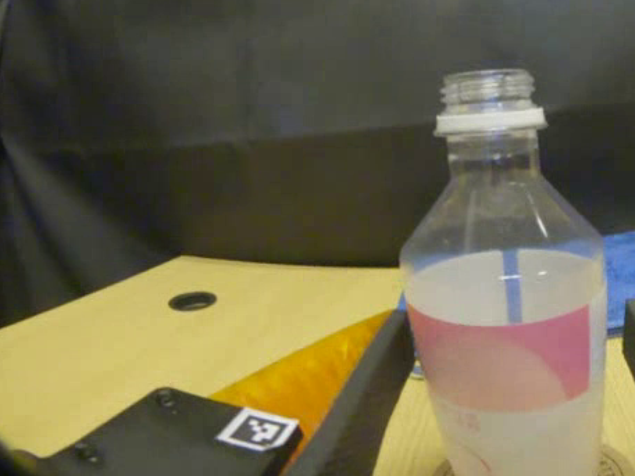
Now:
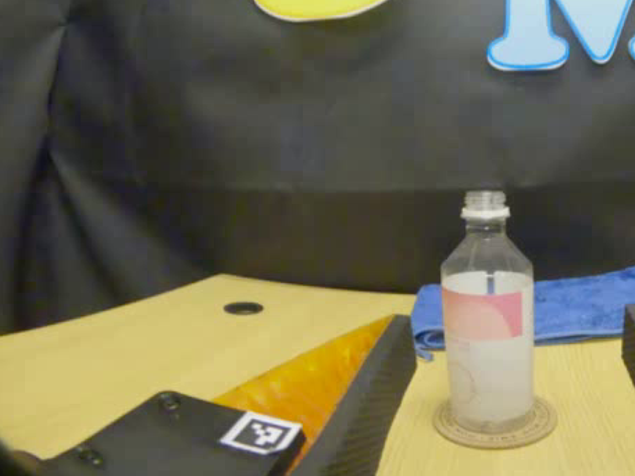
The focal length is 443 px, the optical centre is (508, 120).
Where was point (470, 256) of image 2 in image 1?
[464, 222]
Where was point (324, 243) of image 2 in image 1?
[289, 208]
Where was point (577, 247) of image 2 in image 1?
[616, 193]
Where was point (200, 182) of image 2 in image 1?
[143, 144]
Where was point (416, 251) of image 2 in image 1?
[404, 209]
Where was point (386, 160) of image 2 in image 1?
[358, 91]
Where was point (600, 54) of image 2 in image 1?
out of view
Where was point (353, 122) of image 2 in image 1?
[313, 46]
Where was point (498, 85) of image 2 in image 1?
out of view
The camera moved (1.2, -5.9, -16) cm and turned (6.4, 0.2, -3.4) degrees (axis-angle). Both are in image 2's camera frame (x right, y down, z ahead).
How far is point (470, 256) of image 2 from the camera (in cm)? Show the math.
Match in image 1: (464, 222)
Lens distortion: too large to triangulate
Depth ≈ 27.1 cm
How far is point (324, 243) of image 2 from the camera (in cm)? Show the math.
Match in image 1: (289, 208)
Lens distortion: too large to triangulate
Depth ≈ 61.5 cm
